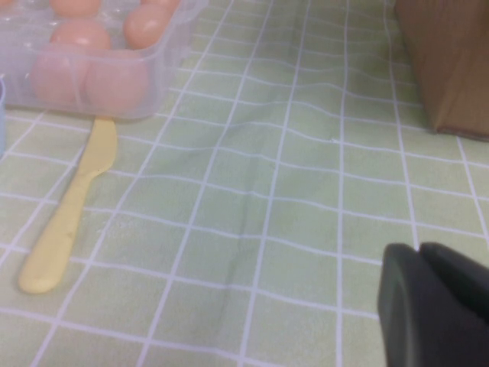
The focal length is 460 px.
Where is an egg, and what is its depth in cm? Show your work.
Position in the image: (118, 78)
Edge pixels: (117, 50), (117, 114)
Size in pixels = 114 − 50 = 64 px
True size ≈ 4.7 cm
Depth = focal length × true size / size in pixels = 460 × 4.7 / 64 = 33.8 cm
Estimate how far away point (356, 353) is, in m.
0.223
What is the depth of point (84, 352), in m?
0.220
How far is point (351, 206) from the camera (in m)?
0.302
